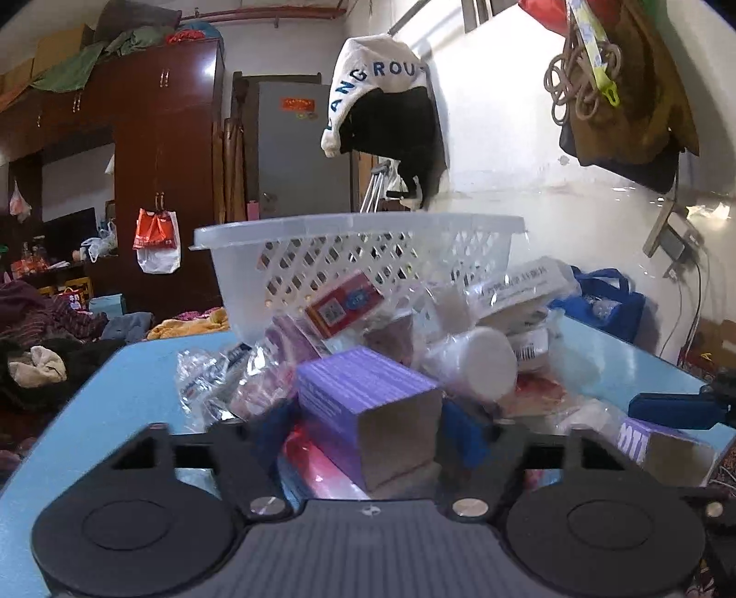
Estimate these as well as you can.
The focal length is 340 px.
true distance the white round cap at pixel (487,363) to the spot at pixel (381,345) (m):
0.06
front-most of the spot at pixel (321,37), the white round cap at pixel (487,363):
white round cap at pixel (487,363)
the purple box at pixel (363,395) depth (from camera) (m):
0.12
